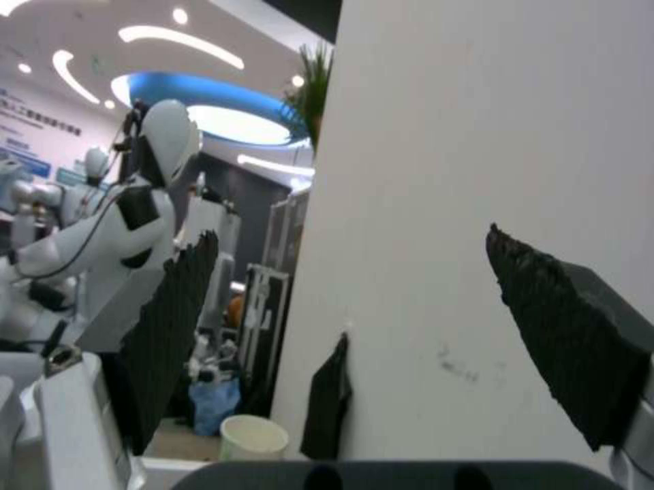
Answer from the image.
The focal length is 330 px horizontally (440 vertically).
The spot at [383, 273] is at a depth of 1.01 m.
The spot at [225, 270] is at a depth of 2.62 m.
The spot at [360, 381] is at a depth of 1.04 m.
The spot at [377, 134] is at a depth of 1.21 m.
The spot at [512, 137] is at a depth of 0.68 m.
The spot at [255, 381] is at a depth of 2.06 m.
